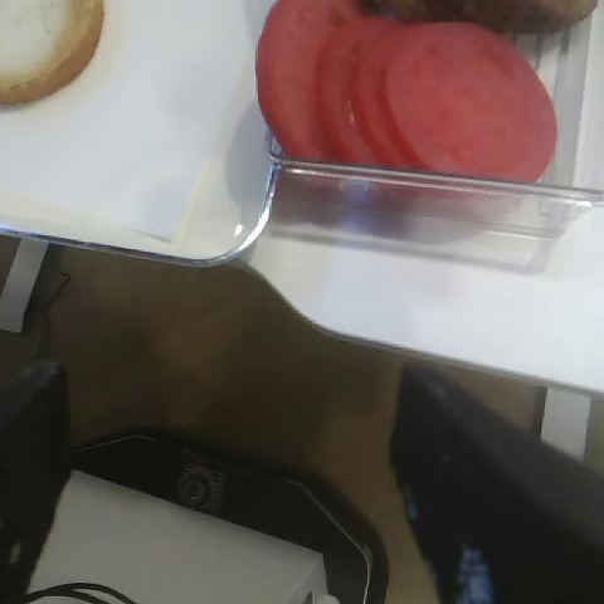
Along where the gripper points, the separation between its tips and the bun at 11,50 is 25.5 cm.
Aligning the TCP with the bun at 11,50 requires a shift to the left.
